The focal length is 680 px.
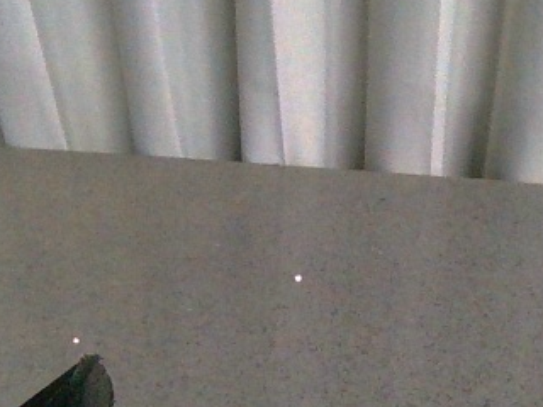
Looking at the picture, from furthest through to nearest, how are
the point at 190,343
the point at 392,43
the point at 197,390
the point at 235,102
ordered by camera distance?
the point at 235,102, the point at 392,43, the point at 190,343, the point at 197,390

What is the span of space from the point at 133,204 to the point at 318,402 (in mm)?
323

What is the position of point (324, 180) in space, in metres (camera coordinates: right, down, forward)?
(0.056, -0.023, 0.707)

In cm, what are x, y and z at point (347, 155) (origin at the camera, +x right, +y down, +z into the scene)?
(8.1, -5.1, 72.2)

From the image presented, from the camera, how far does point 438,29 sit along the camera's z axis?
618 millimetres

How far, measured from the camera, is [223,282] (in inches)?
21.30

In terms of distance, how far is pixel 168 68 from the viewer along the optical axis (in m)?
0.69

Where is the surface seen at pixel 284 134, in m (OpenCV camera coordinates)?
(0.014, -0.069, 0.692)

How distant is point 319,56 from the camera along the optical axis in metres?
0.66

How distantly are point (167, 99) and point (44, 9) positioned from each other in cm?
14.3

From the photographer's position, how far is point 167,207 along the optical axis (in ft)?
2.16

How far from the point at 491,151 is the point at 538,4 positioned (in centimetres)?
15.7

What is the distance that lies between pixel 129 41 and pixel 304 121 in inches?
7.33

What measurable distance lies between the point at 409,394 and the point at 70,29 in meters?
0.49

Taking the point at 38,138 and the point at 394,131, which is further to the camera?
the point at 38,138

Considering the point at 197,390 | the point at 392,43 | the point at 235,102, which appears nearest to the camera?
the point at 197,390

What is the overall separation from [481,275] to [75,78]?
0.45m

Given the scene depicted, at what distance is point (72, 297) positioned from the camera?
530 mm

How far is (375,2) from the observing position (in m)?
0.63

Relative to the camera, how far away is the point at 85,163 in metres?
0.76

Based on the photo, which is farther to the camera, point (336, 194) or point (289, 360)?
point (336, 194)

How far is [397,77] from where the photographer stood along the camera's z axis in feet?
2.12
